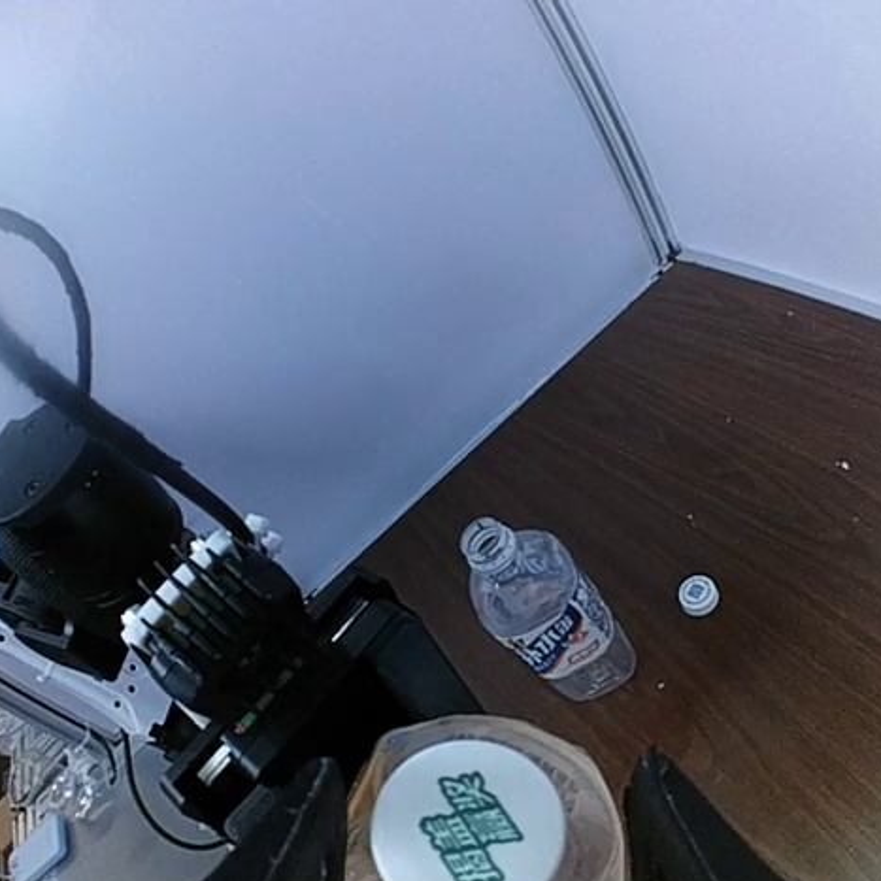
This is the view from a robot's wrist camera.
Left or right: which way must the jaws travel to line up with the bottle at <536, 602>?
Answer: Right.
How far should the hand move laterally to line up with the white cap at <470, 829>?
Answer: Left: 0.1 inches.
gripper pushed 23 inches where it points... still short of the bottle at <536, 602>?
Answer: No.
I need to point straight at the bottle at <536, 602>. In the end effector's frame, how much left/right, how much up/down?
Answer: Right: 1.3 inches; down: 5.7 inches.
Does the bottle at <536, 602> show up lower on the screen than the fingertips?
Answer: No.
